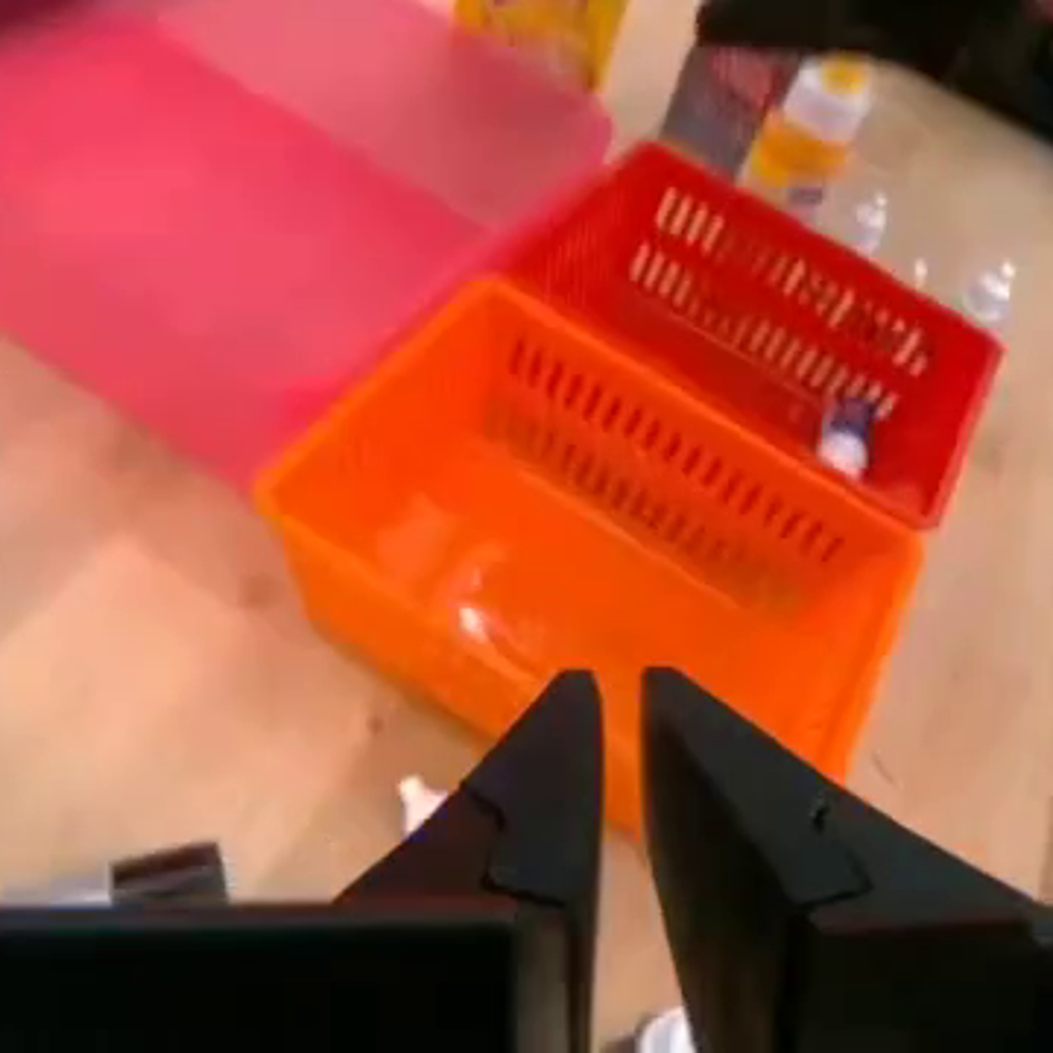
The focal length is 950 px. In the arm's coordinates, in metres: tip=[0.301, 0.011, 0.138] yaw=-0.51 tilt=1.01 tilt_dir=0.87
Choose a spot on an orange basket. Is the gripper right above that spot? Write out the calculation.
Orange basket: pixel (539, 522)
Going straight down, the gripper lands at: (395, 968)
Gap right in the image ≈ 0.034 m
Gap up in the image ≈ 0.135 m
Image right, in the arm's axes = (cos(yaw), sin(yaw)) = (cos(-0.51), sin(-0.51)) = (0.873, -0.488)
Image up, in the arm's axes = (-sin(yaw), cos(yaw)) = (0.488, 0.873)
Move = gap right * image right + gap up * image up = 0.034 * (0.873, -0.488) + 0.135 * (0.488, 0.873) = (0.096, 0.101) m
Target = tip + move = (0.301, 0.011) + (0.096, 0.101) = (0.397, 0.112) m
Length of the move = sqrt(0.096^2 + 0.101^2) = 0.139 m
Lined up (within 0.02 m)? 0.139 >= 0.02, so no
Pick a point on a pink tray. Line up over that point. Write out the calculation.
Pink tray: pixel (203, 179)
Going straight down, the gripper lands at: (395, 968)
Gap right in the image ≈ -0.098 m
Gap up in the image ≈ 0.274 m
Image right, in the arm's axes = (cos(yaw), sin(yaw)) = (cos(-0.51), sin(-0.51)) = (0.873, -0.488)
Image up, in the arm's axes = (-sin(yaw), cos(yaw)) = (0.488, 0.873)
Move = gap right * image right + gap up * image up = -0.098 * (0.873, -0.488) + 0.274 * (0.488, 0.873) = (0.048, 0.287) m
Target = tip + move = (0.301, 0.011) + (0.048, 0.287) = (0.349, 0.298) m
Length of the move = sqrt(0.048^2 + 0.287^2) = 0.291 m
Lined up before the move (within 0.02 m)? 0.291 >= 0.02, so no
